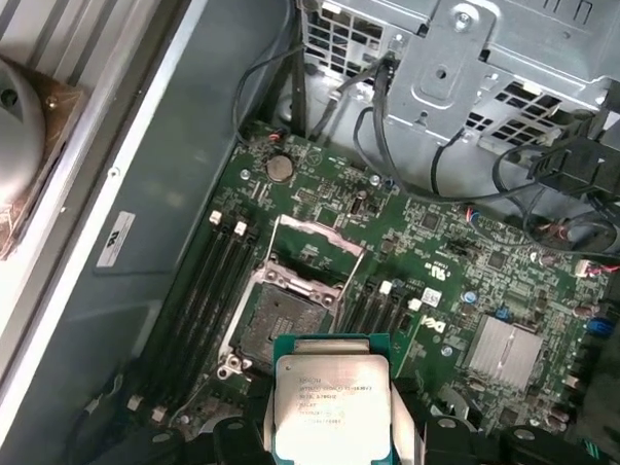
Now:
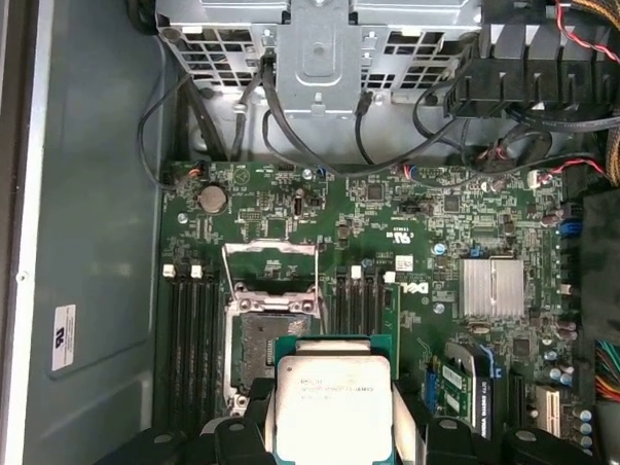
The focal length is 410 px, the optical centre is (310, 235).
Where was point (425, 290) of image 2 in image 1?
[440, 329]
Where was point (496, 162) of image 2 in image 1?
[554, 238]
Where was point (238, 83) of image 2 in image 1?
[343, 71]
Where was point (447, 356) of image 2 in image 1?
[440, 398]
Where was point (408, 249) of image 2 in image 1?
[440, 286]
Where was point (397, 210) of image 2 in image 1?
[444, 246]
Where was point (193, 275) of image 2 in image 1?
[236, 230]
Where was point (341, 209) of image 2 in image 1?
[393, 224]
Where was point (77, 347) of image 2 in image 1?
[121, 254]
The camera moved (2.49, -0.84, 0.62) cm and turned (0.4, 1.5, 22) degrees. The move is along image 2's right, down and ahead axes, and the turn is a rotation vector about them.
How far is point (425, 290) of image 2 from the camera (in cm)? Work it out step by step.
Match in image 1: (440, 329)
Lens distortion: small
With the camera's turn undone = (440, 329) rotated by (-0.4, -1.5, -22) degrees = (455, 278)
Parallax in x = 455 − 425 = 30 px
Pixels from centre = 455 − 310 = 145 px
Depth = (focal length × move right − pixels from centre × move ahead) ÷ parallax = (410 × 2.49 − 145 × 0.62) ÷ 30 = (1020.9 − 89.9) ÷ 30 = 931 ÷ 30 = 31.0 cm
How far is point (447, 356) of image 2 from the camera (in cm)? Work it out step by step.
Match in image 1: (440, 398)
Lens distortion: small
With the camera's turn undone = (440, 398) rotated by (-0.4, -1.5, -22) degrees = (480, 341)
Parallax in x = 480 − 447 = 33 px
Pixels from centre = 480 − 310 = 170 px
Depth = (focal length × move right − pixels from centre × move ahead) ÷ parallax = (410 × 2.49 − 170 × 0.62) ÷ 33 = (1020.9 − 105.4) ÷ 33 = 915.5 ÷ 33 = 27.7 cm
